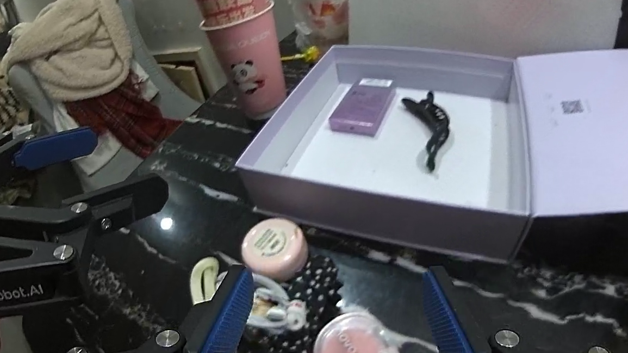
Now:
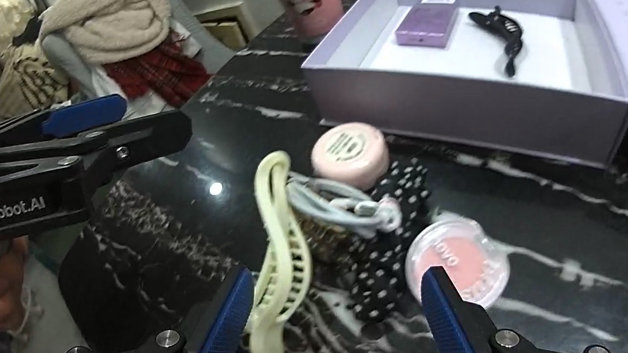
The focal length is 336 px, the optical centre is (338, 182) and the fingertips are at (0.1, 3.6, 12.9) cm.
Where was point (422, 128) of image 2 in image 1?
[339, 225]
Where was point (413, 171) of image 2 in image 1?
[323, 272]
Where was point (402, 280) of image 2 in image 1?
out of view
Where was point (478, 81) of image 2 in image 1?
[386, 196]
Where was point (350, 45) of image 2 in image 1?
[282, 137]
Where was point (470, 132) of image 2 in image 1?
[381, 231]
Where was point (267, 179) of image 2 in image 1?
[200, 281]
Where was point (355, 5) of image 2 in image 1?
[294, 91]
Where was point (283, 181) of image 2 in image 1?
[213, 282]
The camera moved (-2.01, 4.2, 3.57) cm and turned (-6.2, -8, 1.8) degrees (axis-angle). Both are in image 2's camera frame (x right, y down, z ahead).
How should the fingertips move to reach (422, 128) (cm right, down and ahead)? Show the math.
In image 1: (339, 225)
Lens distortion: small
Without the rotation = (339, 225) rotated by (6.2, 8, -1.8) degrees = (387, 188)
Disparity in y = 188 - 128 = 60 px
Pixels from centre = 188 - 182 = 6 px
Depth = (focal length * move down - pixels from centre * move ahead) / disparity = (336 * 4.2 - 6 * 3.57) / 60 = (1411.2 - 21.42) / 60 = 1389.78 / 60 = 23.2 cm
Right of the camera ≈ 6.0 cm
Down from the camera ≈ -3.8 cm
From the fingertips = (right, down, depth) - fingertips = (6.0, -3.8, 23.2) - (0.1, 3.6, 12.9) = (5.9, -7.4, 10.3) cm
Would closing now pinch that exact spot? no
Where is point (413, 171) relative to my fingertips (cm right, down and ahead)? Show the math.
In image 1: (323, 272)
Lens distortion: small
Without the rotation = (323, 272) rotated by (6.2, 8, -1.8) degrees = (372, 234)
Disparity in y = 234 - 171 = 63 px
Pixels from centre = 234 - 182 = 52 px
Depth = (focal length * move down - pixels from centre * move ahead) / disparity = (336 * 4.2 - 52 * 3.57) / 63 = (1411.2 - 185.64) / 63 = 1225.56 / 63 = 19.5 cm
Right of the camera = (x - centre x) * depth / focal length = (413 - 338) * 19.5 / 336 = 4.4 cm
Down from the camera = (y - centre y) * depth / focal length = (171 - 182) * 19.5 / 336 = -0.6 cm
From the fingertips = (right, down, depth) - fingertips = (4.4, -0.6, 19.5) - (0.1, 3.6, 12.9) = (4.3, -4.2, 6.6) cm
Would closing now pinch that exact spot? no
